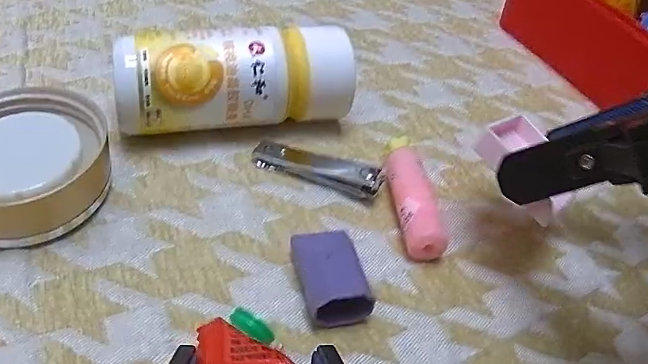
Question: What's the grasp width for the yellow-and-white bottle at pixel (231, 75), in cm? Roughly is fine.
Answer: My estimate is 4 cm.

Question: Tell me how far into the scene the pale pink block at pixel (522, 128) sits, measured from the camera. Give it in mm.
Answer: It's 216 mm away.

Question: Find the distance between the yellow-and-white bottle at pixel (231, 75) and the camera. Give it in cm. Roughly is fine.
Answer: It's about 25 cm away.

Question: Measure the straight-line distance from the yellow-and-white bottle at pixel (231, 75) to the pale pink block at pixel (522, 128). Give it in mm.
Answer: I get 122 mm.

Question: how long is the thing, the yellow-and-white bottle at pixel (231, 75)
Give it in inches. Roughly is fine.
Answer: Estimated 4 in.

